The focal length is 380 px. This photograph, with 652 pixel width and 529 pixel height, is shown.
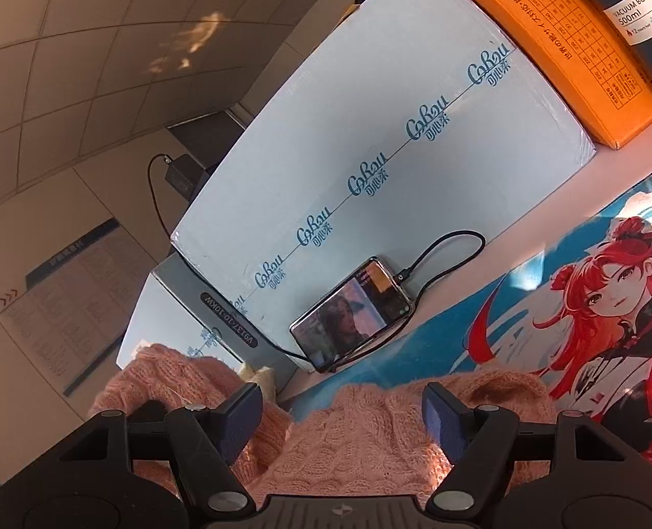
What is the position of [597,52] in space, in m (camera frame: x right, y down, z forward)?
(0.254, -0.212, 0.257)

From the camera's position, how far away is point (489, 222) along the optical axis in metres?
0.383

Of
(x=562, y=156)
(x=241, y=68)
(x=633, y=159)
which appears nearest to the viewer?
(x=633, y=159)

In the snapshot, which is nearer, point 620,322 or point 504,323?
point 620,322

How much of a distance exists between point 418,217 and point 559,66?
0.729ft

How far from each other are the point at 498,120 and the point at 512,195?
0.080 metres

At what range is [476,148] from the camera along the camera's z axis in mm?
359

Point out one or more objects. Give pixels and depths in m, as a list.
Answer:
- printed desk mat [610, 244]: 0.210 m
- phone [353, 311]: 0.448 m

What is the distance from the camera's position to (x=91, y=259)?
2331 millimetres

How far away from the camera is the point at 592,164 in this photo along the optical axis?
0.318 meters

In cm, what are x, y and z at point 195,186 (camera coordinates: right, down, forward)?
(-19.9, -12.2, 56.1)

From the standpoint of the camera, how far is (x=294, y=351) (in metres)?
0.524

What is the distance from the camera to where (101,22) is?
1.656 m

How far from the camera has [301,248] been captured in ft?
1.504

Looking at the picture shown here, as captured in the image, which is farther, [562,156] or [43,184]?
[43,184]

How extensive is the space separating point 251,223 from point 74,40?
7.185 feet

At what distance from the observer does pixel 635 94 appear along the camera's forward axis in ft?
0.844

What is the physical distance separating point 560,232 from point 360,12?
0.288 meters
